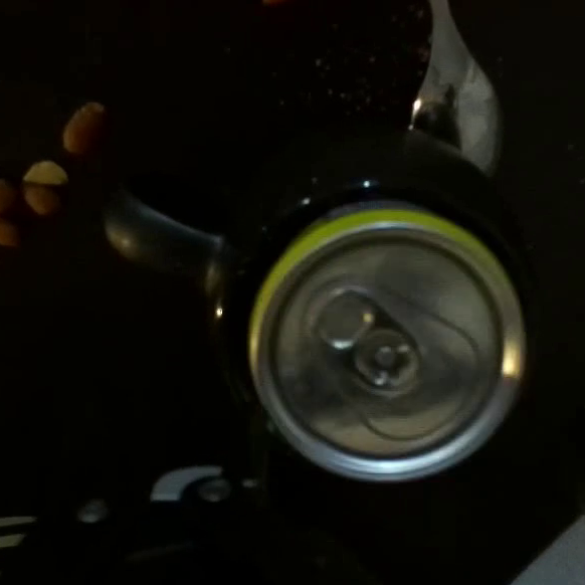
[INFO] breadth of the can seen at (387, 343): 7.9 cm
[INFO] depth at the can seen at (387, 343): 19.7 cm
